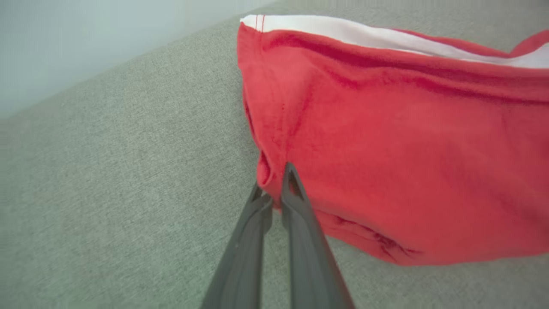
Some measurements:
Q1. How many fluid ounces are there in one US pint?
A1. There are 16 US fluid ounces in one US pint.

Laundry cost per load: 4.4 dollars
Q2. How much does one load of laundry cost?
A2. One load of laundry costs 4.4 dollars.

Q3. Need depth of the garment at 386,129 from the camera. I need it in centimeters.
A3. roughly 14.6 cm

Q4. Not the pixel distance, the real one: how far is the garment at 386,129 from the spot at pixel 466,11 (centimeters)?
A4. roughly 25.5 cm

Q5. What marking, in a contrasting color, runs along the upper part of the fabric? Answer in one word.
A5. Stripe

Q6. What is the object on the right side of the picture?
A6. It is a piece of red fabric with a white stripe, which looks like a folded garment.

Q7. Camera distance of the spot at pixel 98,98 (centimeters)?
A7. roughly 19.2 cm

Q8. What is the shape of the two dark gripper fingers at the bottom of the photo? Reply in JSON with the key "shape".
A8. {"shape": "long and tapered"}

